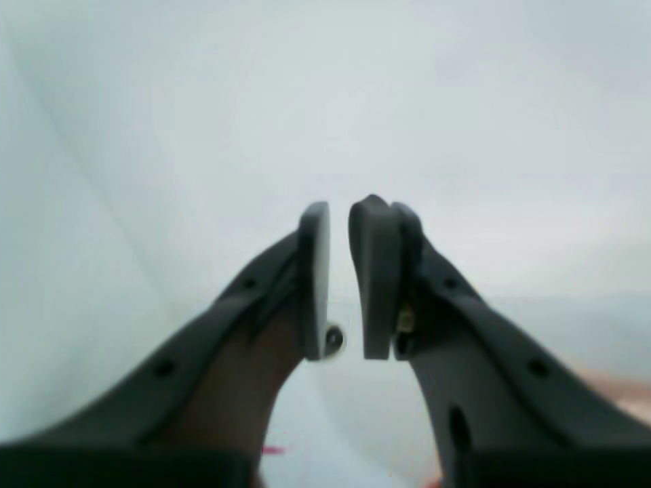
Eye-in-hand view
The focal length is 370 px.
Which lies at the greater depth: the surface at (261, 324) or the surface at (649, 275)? The surface at (649, 275)
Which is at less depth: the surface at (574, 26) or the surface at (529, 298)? The surface at (574, 26)
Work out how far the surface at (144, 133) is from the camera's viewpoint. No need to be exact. 606 mm
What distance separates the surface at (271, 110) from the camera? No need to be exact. 539 mm
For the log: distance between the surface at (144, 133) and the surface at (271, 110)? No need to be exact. 219 mm
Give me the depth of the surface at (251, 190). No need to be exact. 632 mm
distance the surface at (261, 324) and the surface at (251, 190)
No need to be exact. 574 mm
